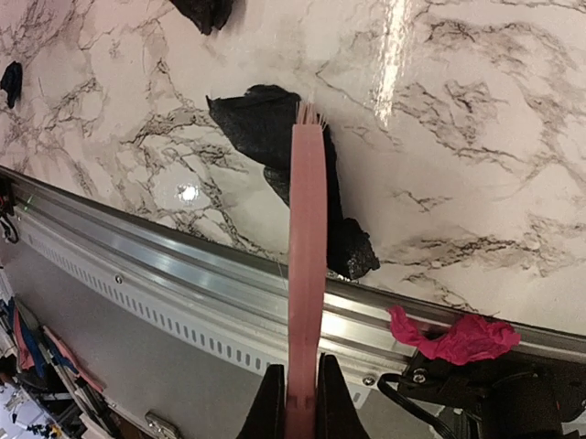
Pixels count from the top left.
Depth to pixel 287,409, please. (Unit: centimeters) The depth is 7.3 cm.
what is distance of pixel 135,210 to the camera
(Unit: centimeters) That's 26.1 cm.
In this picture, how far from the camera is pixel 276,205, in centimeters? It's about 20.5 cm away.
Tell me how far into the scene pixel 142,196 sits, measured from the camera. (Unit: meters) 0.251 m from the camera.
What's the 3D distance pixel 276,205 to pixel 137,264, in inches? It comes to 7.0 in.
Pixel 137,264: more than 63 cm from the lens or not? No
